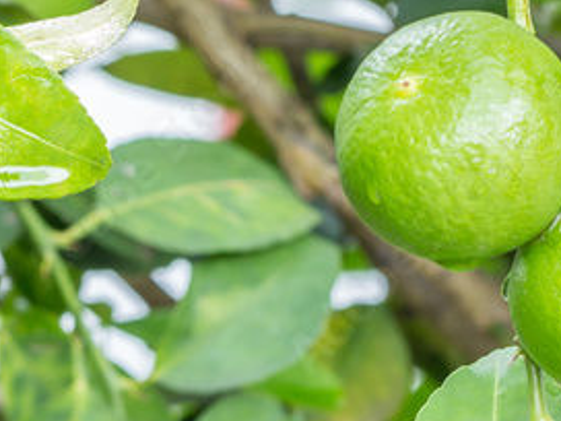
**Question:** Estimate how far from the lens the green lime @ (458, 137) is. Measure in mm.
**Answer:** 464mm.

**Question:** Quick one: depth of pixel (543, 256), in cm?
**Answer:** 47.5cm.

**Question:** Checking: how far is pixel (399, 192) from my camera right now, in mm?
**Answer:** 471mm.

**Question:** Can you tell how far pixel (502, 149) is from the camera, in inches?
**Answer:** 18.3in.

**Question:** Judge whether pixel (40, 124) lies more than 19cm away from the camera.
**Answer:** Yes.

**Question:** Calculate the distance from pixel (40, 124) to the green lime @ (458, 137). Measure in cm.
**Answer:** 7.4cm.

